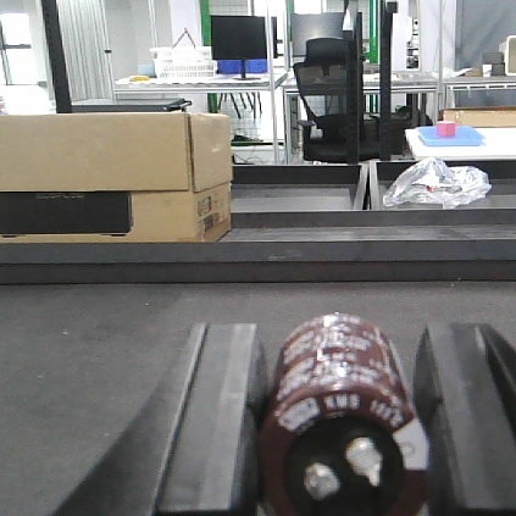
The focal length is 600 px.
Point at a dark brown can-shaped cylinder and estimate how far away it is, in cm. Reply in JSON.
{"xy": [340, 400], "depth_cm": 9.4}
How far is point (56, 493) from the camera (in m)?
0.575
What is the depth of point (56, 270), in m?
1.012
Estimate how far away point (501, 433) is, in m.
0.081
